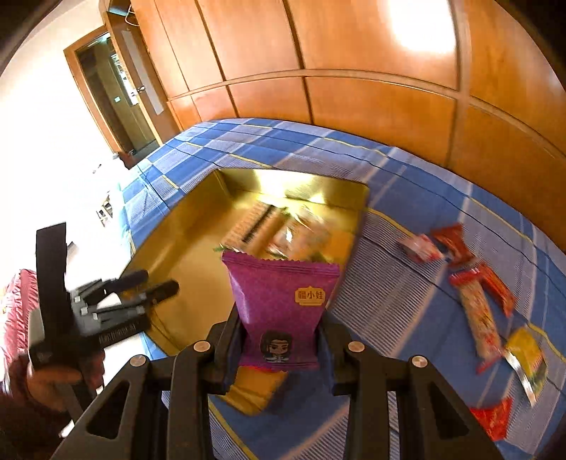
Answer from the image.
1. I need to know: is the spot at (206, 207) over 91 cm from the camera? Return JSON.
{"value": false}
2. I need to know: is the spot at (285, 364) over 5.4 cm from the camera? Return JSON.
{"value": true}
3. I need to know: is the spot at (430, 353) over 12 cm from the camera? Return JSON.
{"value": true}
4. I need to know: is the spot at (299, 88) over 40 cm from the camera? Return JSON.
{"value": true}
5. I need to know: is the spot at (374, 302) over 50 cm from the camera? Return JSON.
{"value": false}
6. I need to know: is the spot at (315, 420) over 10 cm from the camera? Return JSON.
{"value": true}
